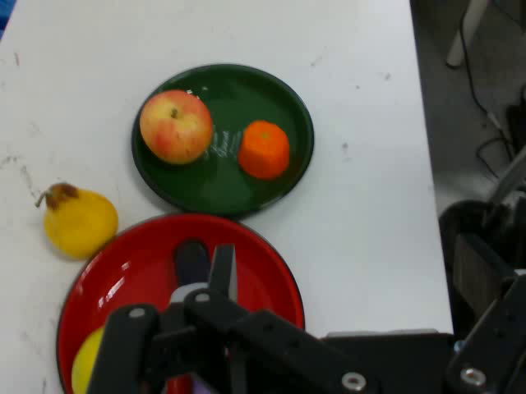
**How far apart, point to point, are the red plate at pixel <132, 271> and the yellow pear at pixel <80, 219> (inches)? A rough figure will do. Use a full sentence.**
Taking depth into account, the red plate at pixel <132, 271> and the yellow pear at pixel <80, 219> are 3 in apart.

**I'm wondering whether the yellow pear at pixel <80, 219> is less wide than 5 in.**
yep

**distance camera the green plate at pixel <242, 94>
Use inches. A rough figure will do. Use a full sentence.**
The green plate at pixel <242, 94> appears at a camera distance of 26 in.

